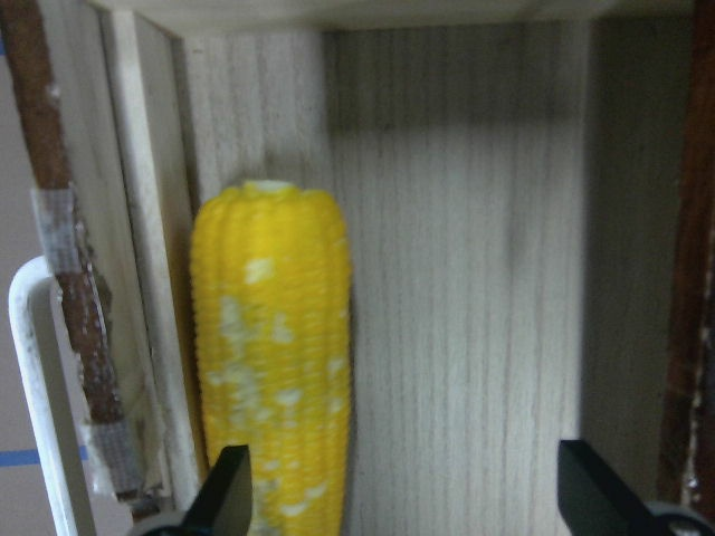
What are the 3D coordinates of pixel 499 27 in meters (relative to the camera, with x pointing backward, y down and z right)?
(-0.197, -0.092, 0.053)

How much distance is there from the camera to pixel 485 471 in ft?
0.81

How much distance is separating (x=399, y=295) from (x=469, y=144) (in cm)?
6.9

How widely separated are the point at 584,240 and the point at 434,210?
2.61 inches

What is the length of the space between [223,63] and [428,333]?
137 millimetres

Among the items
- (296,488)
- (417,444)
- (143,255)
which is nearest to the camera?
(143,255)

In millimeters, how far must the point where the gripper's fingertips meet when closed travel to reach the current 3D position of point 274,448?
45

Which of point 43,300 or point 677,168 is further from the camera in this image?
point 677,168

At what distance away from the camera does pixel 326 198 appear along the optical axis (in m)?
0.18

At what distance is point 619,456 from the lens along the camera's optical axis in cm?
24.7

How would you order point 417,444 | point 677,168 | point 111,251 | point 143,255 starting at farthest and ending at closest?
point 417,444 > point 677,168 > point 143,255 > point 111,251

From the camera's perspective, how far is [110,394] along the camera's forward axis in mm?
139

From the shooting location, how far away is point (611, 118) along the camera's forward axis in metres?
0.21

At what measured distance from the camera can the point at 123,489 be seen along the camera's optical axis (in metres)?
0.15

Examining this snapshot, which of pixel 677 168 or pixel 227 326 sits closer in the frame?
pixel 227 326

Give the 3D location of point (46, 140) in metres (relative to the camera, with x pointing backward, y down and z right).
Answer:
(-0.122, -0.031, -0.074)

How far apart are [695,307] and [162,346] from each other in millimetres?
157

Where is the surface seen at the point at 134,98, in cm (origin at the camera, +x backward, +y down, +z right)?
(-15.5, -5.1, -6.8)

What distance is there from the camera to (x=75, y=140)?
0.418ft

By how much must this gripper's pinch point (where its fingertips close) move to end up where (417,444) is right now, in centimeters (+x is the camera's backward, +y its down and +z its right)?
(-8.2, 2.4, 1.4)

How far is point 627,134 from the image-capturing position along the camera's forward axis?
0.21 meters

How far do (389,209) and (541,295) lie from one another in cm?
7.7

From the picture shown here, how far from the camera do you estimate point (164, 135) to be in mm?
174

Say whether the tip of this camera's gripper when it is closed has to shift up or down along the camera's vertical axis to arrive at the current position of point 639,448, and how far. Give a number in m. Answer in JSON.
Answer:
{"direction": "down", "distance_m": 0.027}

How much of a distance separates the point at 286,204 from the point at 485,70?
97 millimetres

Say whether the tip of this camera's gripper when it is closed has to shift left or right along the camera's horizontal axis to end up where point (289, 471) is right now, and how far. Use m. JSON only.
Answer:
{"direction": "left", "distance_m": 0.037}
